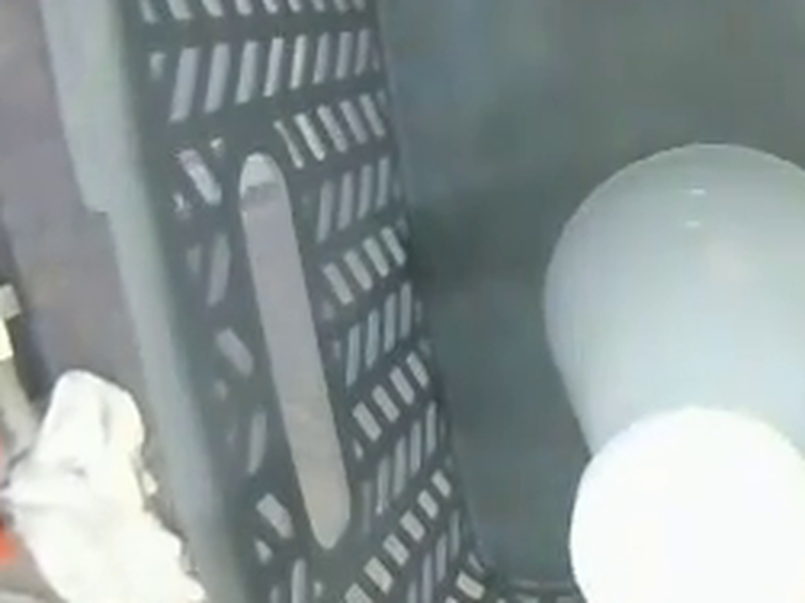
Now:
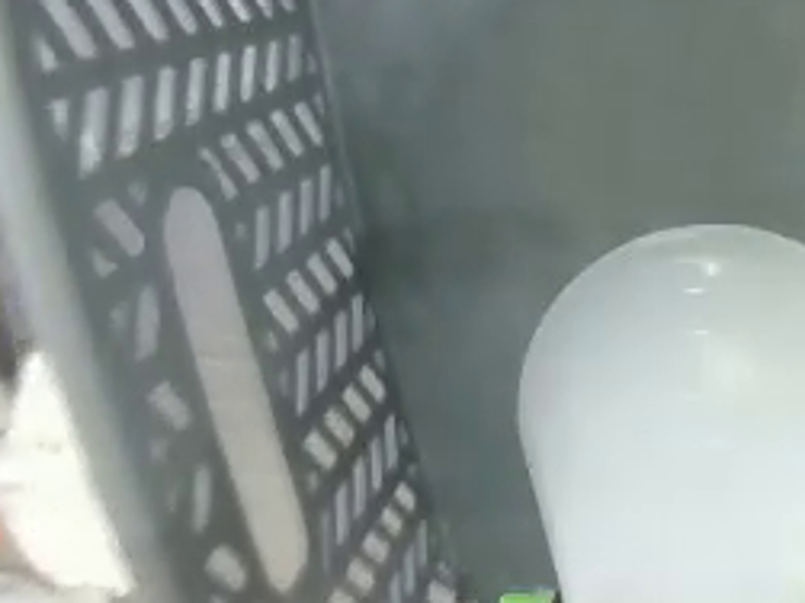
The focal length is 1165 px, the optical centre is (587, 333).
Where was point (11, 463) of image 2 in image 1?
[35, 484]
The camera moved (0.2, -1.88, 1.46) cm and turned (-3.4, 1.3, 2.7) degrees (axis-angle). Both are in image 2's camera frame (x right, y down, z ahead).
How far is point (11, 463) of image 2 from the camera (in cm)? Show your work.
Same point in image 1: (35, 484)
Lens distortion: too large to triangulate
Depth ≈ 127.0 cm
